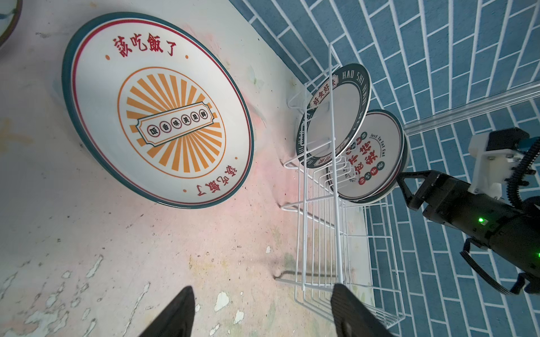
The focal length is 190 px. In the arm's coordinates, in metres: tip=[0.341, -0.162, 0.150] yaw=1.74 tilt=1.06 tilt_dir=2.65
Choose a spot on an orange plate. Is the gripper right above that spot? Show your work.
Orange plate: pixel (158, 111)
Where the gripper would land: (152, 272)
Error right in the picture ≈ -0.019 m (as if seen from straight overhead; perspective puts the point's pixel right of the landing spot)
Error up in the picture ≈ 0.161 m
Picture right, in the arm's axes = (cos(yaw), sin(yaw)) = (cos(1.74), sin(1.74)) = (-0.168, 0.986)
Picture up, in the arm's axes = (-sin(yaw), cos(yaw)) = (-0.986, -0.168)
Move = error right × picture right + error up × picture up = -0.019 × (-0.168, 0.986) + 0.161 × (-0.986, -0.168) = (-0.156, -0.046) m
Goal = tip + move = (0.341, -0.162) + (-0.156, -0.046) = (0.185, -0.208) m
Length of the move = √((-0.156)² + (-0.046)²) = 0.163 m
Lined up (within 0.02 m)? 0.163 ≥ 0.02, so no
